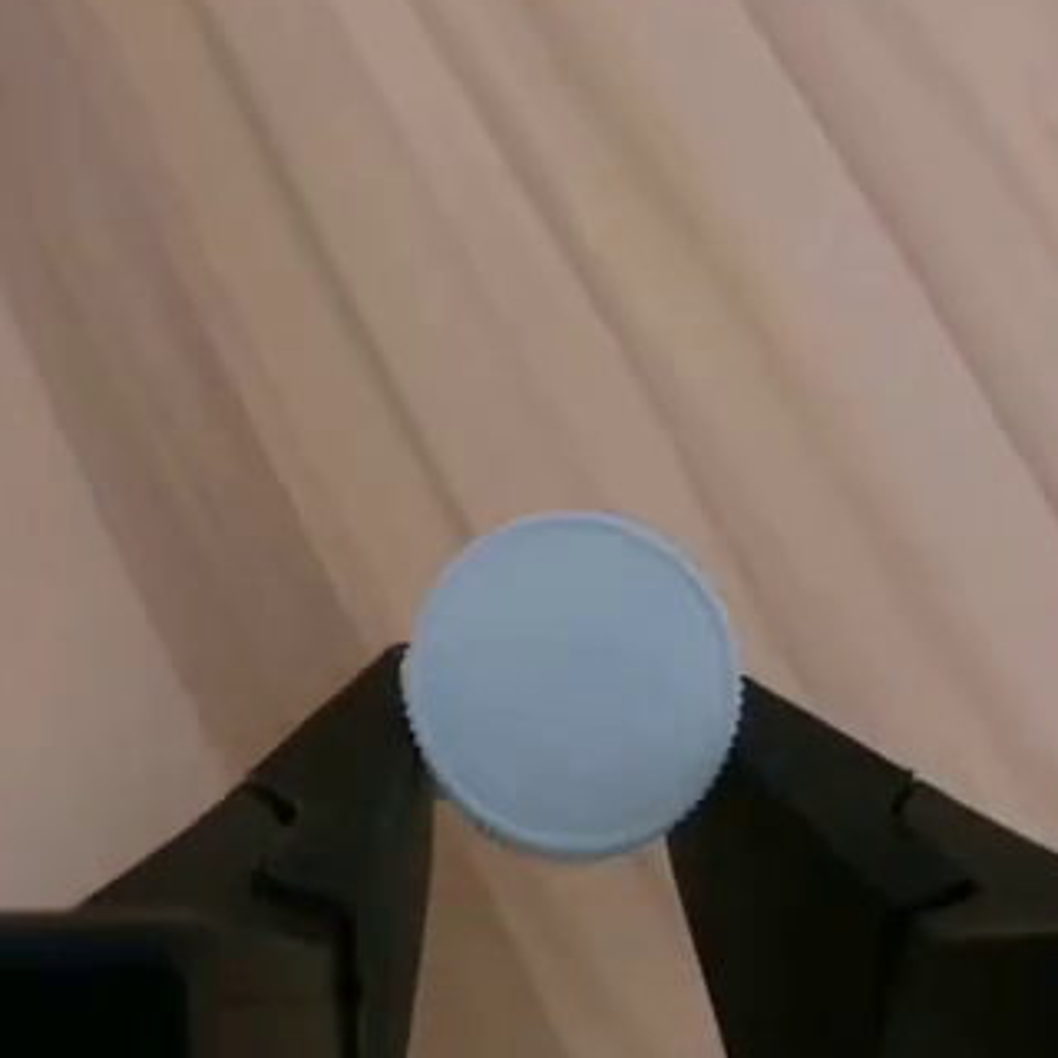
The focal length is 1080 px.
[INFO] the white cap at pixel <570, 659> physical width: 2.7 cm
